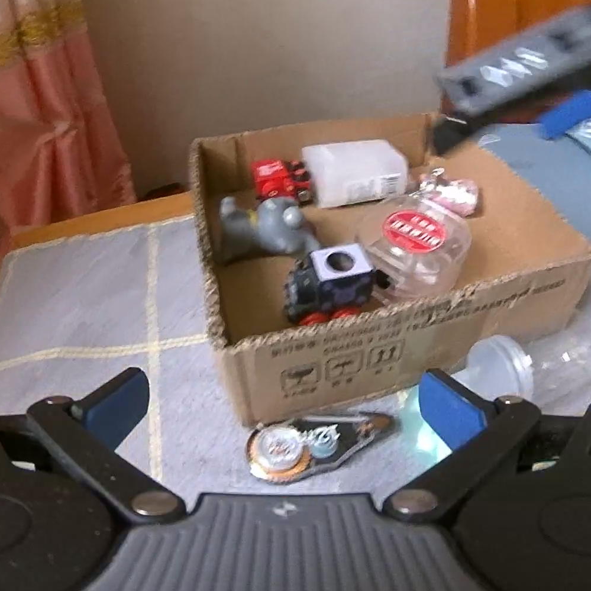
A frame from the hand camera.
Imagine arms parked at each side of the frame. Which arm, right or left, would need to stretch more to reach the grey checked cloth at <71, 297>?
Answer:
right
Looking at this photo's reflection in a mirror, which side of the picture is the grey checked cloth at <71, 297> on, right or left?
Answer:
right
